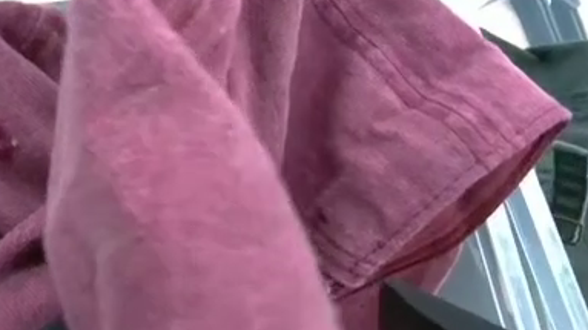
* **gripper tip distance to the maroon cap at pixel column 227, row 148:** 4.6 centimeters.
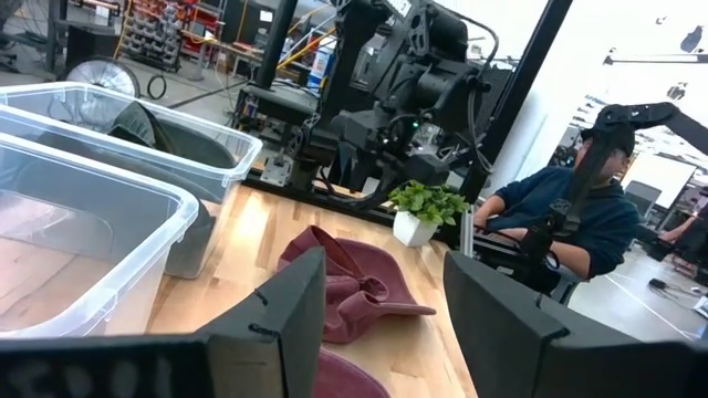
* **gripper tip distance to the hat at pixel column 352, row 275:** 40.5 centimeters.
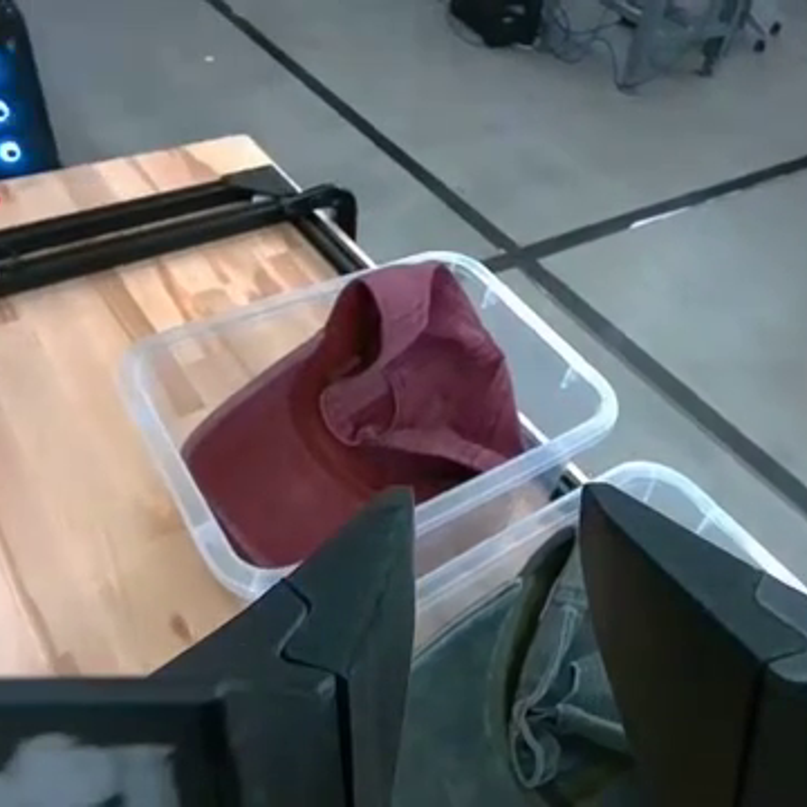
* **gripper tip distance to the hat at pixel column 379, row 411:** 32.0 centimeters.
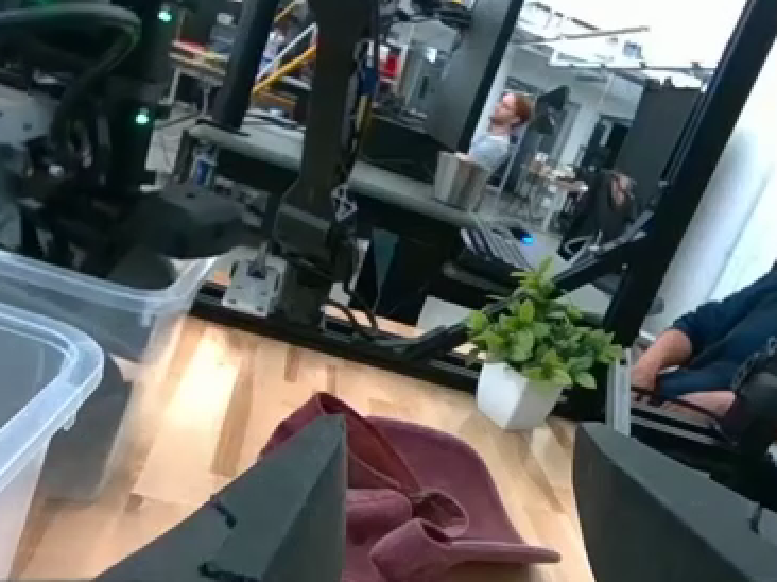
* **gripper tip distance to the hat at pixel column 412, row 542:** 30.1 centimeters.
